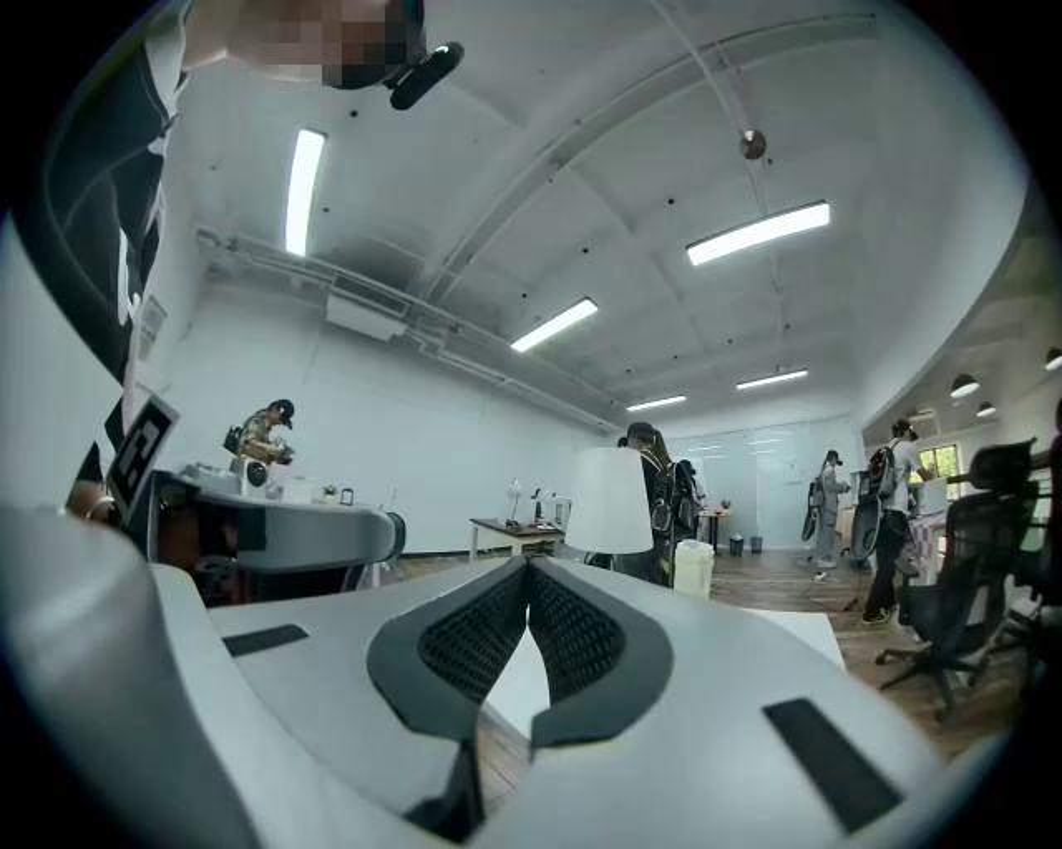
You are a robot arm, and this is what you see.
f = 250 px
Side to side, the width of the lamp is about 12.5 centimetres.
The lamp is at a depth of 37.9 centimetres.
